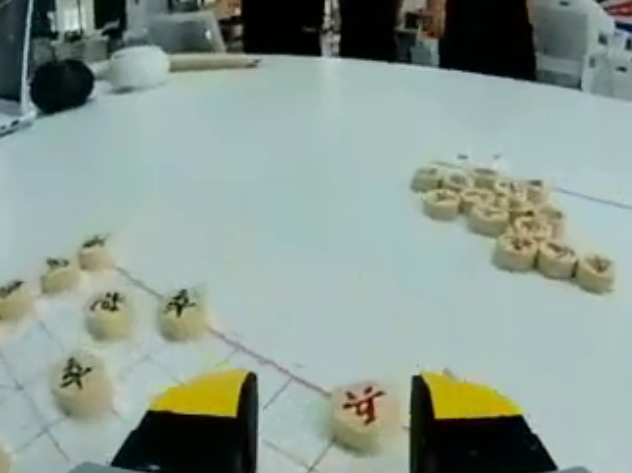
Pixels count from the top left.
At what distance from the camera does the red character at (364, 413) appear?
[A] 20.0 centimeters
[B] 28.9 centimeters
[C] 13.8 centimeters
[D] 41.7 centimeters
C
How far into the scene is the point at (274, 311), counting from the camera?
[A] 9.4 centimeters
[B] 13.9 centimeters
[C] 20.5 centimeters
C
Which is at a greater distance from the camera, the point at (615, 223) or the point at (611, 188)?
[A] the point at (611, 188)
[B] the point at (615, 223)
A
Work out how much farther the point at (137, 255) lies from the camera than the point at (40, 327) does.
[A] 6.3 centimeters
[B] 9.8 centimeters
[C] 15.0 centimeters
A
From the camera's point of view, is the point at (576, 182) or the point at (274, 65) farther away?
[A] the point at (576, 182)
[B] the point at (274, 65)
B
